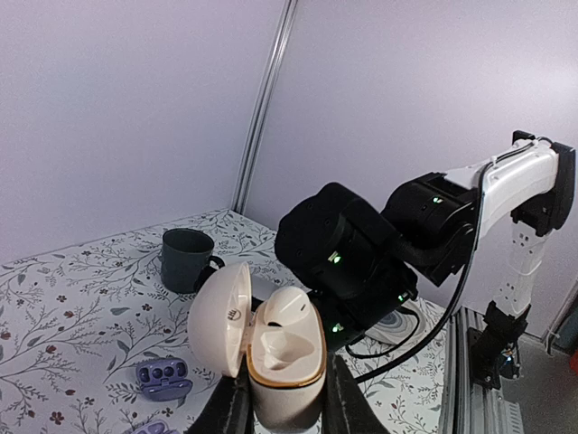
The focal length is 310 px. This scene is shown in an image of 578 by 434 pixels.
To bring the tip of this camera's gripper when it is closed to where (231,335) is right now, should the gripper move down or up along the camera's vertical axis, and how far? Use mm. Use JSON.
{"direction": "up", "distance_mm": 20}

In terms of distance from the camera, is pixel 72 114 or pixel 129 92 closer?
pixel 72 114

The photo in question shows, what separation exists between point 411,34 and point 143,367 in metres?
0.877

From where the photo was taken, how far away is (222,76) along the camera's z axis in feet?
2.335

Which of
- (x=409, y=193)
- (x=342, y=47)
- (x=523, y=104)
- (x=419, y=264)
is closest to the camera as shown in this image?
(x=419, y=264)

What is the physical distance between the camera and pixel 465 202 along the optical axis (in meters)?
0.226

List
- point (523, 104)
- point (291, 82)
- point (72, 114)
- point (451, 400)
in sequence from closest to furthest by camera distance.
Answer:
point (451, 400)
point (72, 114)
point (523, 104)
point (291, 82)

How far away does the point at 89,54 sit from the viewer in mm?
403

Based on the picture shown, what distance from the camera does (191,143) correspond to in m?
0.719

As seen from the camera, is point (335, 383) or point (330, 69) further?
point (330, 69)

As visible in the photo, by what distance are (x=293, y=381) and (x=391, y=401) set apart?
0.416 metres

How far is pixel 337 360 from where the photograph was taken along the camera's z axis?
0.284 feet

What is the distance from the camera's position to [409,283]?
0.234 m

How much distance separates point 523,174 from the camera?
0.836ft

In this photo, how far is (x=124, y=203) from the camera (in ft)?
1.978

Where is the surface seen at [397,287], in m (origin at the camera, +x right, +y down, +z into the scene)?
(0.089, 0.059, 0.230)

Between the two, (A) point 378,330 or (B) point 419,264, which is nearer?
(B) point 419,264

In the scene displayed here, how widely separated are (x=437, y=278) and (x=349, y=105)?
65.1 cm

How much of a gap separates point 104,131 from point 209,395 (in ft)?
1.580

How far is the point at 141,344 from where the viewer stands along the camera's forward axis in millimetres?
366

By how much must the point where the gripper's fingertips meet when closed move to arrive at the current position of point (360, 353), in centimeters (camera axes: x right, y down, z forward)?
(12.5, 18.5, 37.8)

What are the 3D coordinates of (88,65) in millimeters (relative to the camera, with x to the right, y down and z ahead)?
(-340, -252, 410)

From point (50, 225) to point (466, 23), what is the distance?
1026 mm

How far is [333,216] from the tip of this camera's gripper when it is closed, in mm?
119

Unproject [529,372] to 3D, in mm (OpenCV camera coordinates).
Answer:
(535, 351, 466)

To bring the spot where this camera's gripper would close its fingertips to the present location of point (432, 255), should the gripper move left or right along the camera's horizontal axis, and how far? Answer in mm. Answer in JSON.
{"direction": "right", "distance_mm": 111}

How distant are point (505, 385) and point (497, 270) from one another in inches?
12.78
